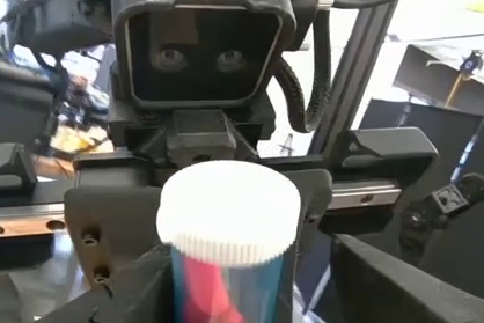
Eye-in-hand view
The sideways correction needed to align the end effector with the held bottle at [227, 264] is 0.009m left.
